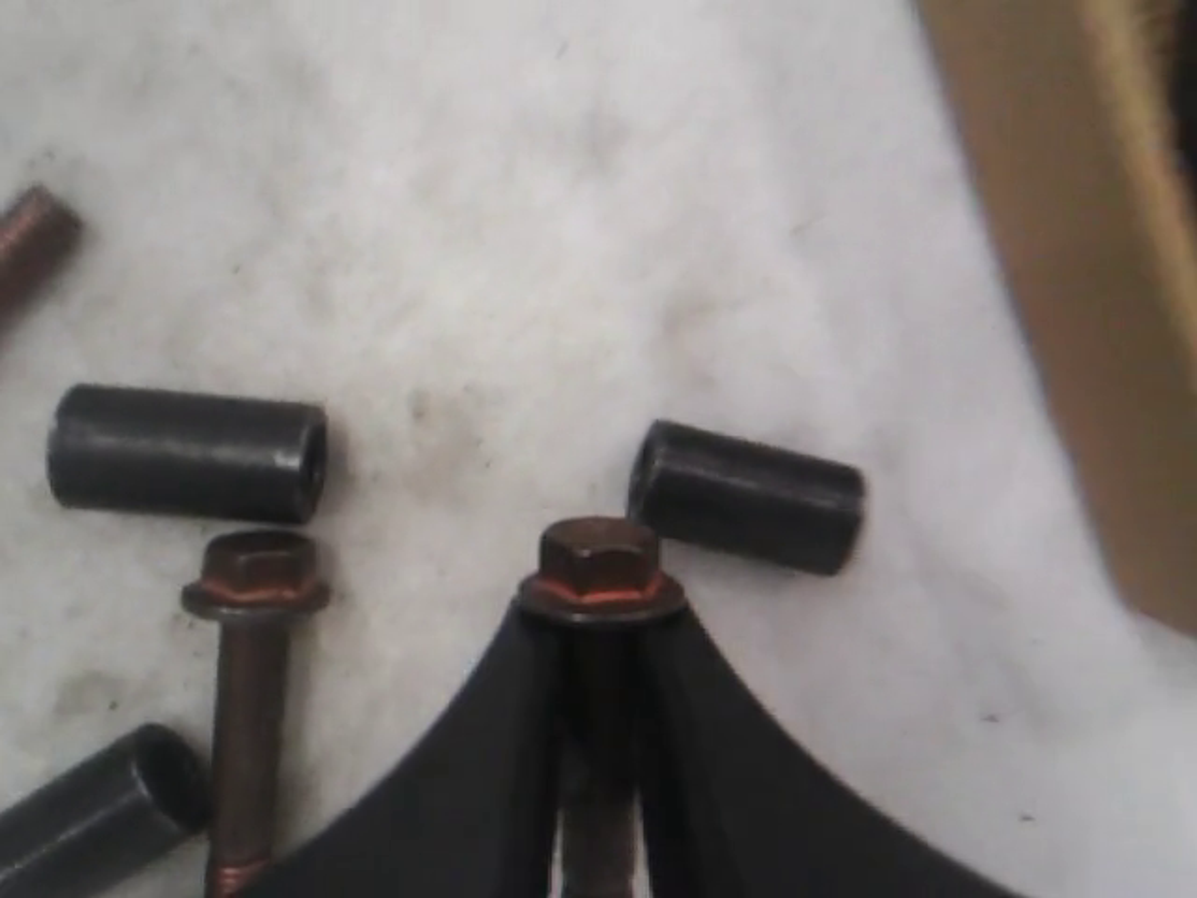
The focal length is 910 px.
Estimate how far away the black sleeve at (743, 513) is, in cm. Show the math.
True span ≈ 1.7 cm
Opposite edges: (733, 555), (760, 444)
Span in pixels = √((760 − 733)² + (555 − 444)²) = 114 px
Distance = focal length × true span / span in pixels = 910 × 1.7 / 114 = 13.6 cm
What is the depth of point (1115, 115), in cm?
11.3
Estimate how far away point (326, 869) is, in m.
0.061
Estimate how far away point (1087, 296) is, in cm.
13.3
